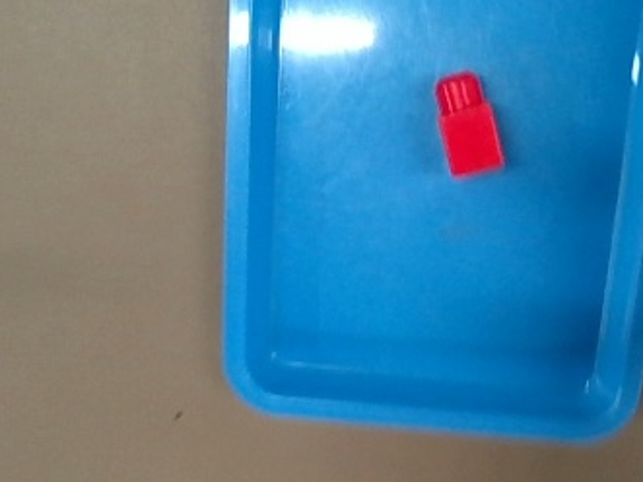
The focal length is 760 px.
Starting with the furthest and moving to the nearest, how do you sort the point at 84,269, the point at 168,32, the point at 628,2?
the point at 84,269 > the point at 168,32 > the point at 628,2

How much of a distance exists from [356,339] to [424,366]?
0.161ft

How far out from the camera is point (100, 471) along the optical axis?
550 mm

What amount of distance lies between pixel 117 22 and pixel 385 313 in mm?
244

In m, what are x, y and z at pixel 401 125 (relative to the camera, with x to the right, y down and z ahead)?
(0.050, -0.071, 0.468)

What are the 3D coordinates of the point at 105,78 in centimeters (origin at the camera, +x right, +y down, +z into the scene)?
(-13.1, -10.0, 49.3)

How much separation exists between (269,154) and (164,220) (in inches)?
3.32

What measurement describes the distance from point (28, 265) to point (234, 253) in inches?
5.85

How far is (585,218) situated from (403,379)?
0.159 metres

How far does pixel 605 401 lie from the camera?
459 mm

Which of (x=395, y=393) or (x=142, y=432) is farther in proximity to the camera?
(x=142, y=432)

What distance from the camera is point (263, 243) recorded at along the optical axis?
48.7 centimetres

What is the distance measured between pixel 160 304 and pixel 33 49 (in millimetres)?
175

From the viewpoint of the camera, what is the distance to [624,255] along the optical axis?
1.472 feet

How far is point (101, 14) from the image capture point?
0.486 metres

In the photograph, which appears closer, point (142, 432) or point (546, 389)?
point (546, 389)

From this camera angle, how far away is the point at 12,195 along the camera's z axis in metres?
0.518

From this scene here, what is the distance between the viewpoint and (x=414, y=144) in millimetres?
470

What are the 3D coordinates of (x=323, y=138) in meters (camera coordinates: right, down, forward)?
(0.003, -0.063, 0.477)

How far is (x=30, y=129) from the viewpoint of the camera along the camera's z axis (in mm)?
507

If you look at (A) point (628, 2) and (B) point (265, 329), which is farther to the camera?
(B) point (265, 329)

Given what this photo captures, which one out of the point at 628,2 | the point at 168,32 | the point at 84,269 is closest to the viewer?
the point at 628,2

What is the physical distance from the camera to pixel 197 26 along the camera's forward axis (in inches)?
18.81
